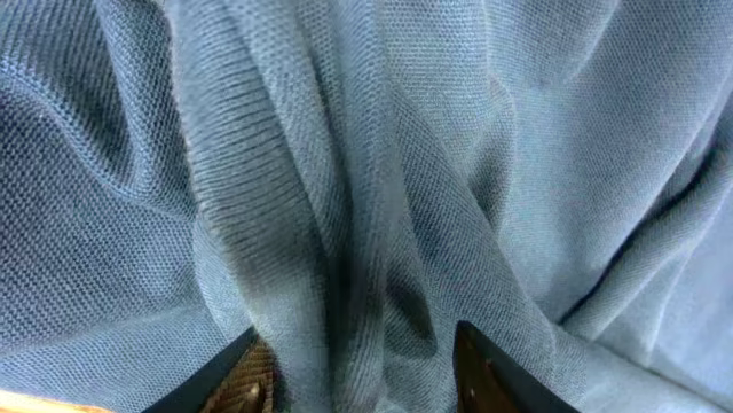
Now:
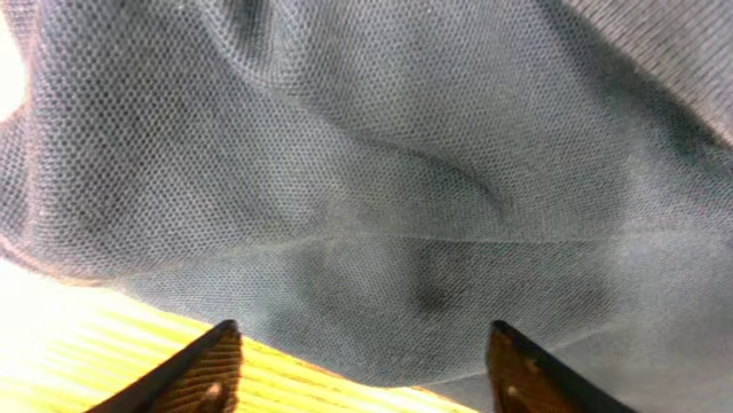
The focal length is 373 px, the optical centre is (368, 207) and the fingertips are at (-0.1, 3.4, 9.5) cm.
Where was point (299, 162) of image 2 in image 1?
[164, 242]
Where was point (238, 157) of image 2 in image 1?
[101, 241]
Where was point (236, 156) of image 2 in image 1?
[99, 240]
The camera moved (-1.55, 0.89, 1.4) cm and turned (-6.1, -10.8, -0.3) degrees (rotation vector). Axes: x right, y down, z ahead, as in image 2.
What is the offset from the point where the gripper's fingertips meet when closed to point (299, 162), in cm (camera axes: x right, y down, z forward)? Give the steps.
Same point in image 1: (164, 242)
Lens distortion: small
Corrected for the turn = (164, 242) rotated by (6.1, 10.8, 0.3) degrees = (248, 200)
Disparity in x = 248 − 299 = -51 px
Pixels from centre = 248 − 368 = -120 px
Depth = (focal length × move right − pixels from centre × move ahead) ÷ disparity = (373 × (-1.55) − (-120) × 1.4) ÷ (-51) = (-578.15 − (-168)) ÷ (-51) = -410.15 ÷ (-51) = 8.0 cm
Right of the camera = (x − centre x) × depth ÷ focal length = (299 − 368) × 8.0 ÷ 373 = -1.5 cm
Down from the camera = (y − centre y) × depth ÷ focal length = (162 − 207) × 8.0 ÷ 373 = -1.0 cm
Offset = (right, down, depth) − fingertips = (-1.5, -1.0, 8.0) − (-0.1, 3.4, 9.5) = (-1.4, -4.4, -1.5) cm
Between the fingers? no
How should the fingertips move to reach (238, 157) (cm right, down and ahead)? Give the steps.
Same point in image 1: (101, 241)
Lens distortion: small
Corrected for the turn = (101, 241) rotated by (6.1, 10.8, 0.3) degrees = (196, 199)
Disparity in x = 196 − 238 = -42 px
Pixels from centre = 196 − 368 = -172 px
Depth = (focal length × move right − pixels from centre × move ahead) ÷ disparity = (373 × (-1.55) − (-172) × 1.4) ÷ (-42) = (-578.15 − (-240.8)) ÷ (-42) = -337.35 ÷ (-42) = 8.0 cm
Right of the camera = (x − centre x) × depth ÷ focal length = (238 − 368) × 8.0 ÷ 373 = -2.8 cm
Down from the camera = (y − centre y) × depth ÷ focal length = (157 − 207) × 8.0 ÷ 373 = -1.1 cm
Offset = (right, down, depth) − fingertips = (-2.8, -1.1, 8.0) − (-0.1, 3.4, 9.5) = (-2.7, -4.5, -1.5) cm
Between the fingers? no
